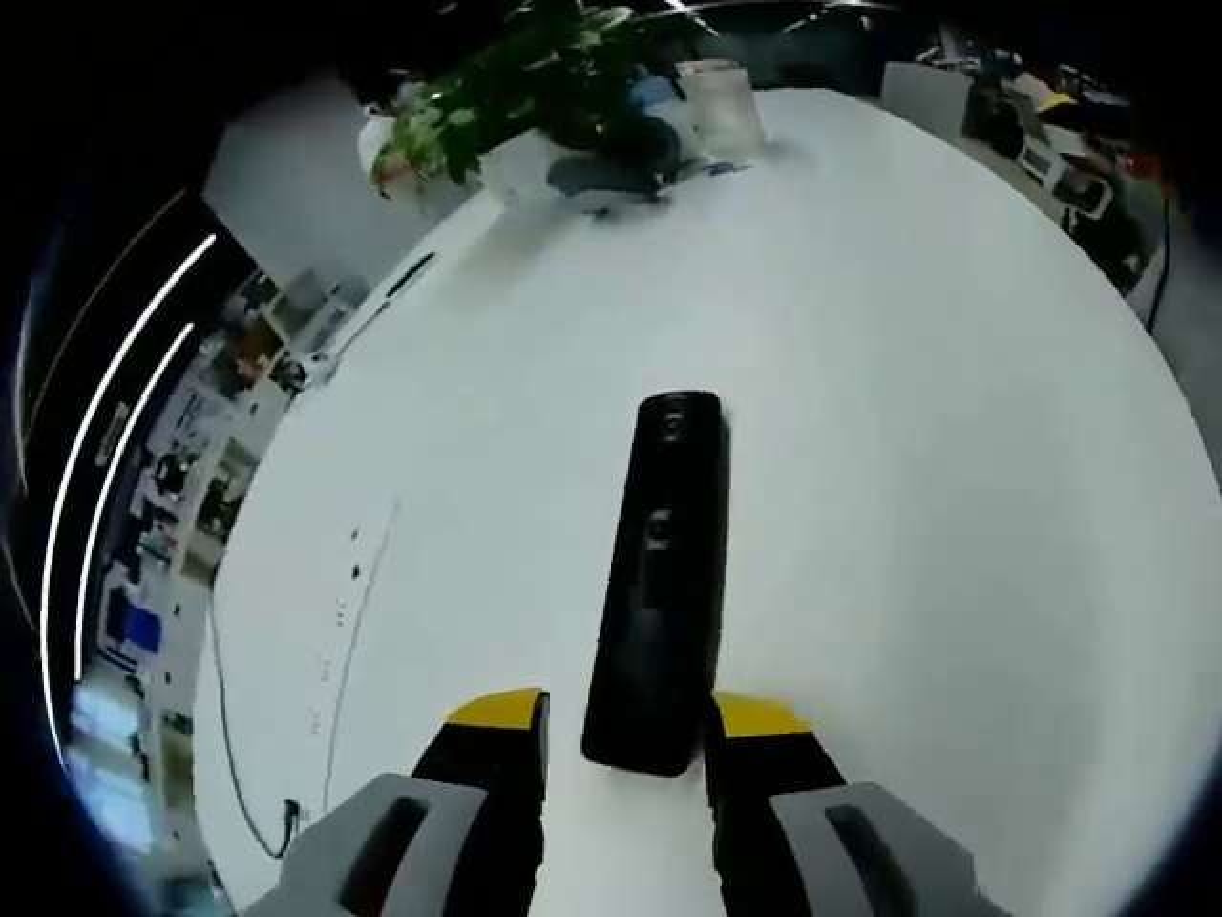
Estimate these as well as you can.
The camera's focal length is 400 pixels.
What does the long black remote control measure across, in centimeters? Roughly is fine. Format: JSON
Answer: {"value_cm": 4}
